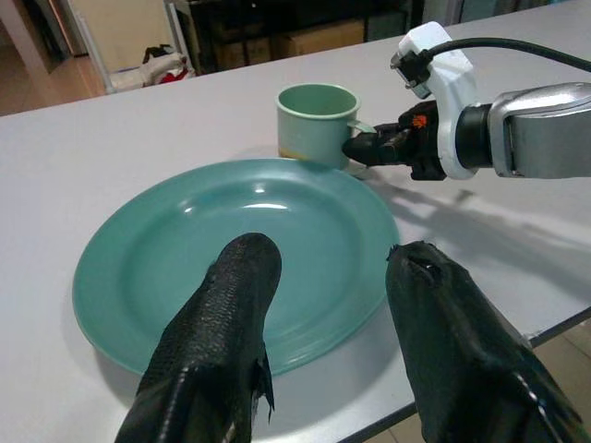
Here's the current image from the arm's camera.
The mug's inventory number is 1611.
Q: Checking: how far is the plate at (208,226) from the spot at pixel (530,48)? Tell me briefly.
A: About 27.3 cm, straight-line.
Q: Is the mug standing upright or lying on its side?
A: Standing upright
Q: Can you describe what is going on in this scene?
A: A robot arm reaches in from the right with its dark gripper at the handle of a pale green mug, which stands behind a teal plate on a white table. Two dark gripper fingers extend into view from the bottom. Part of a room with a tiled floor is visible beyond the table.
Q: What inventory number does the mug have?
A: The mug's inventory number is 1611.
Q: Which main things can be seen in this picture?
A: A plate, a mug, a white table, a robot arm with a cable, and two dark gripper fingers are in view.
